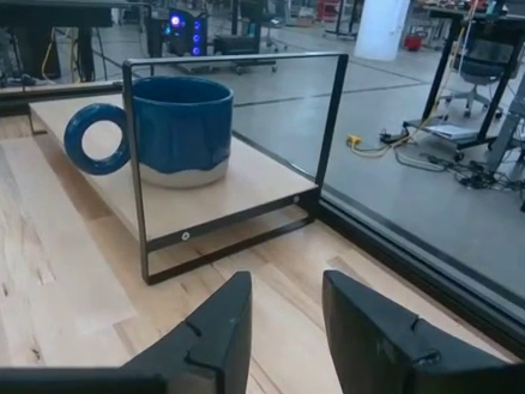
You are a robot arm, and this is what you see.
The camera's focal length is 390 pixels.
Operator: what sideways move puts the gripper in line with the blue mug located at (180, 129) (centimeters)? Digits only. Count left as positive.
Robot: 7.4
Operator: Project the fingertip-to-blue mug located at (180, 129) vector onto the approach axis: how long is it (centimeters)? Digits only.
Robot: 26.5
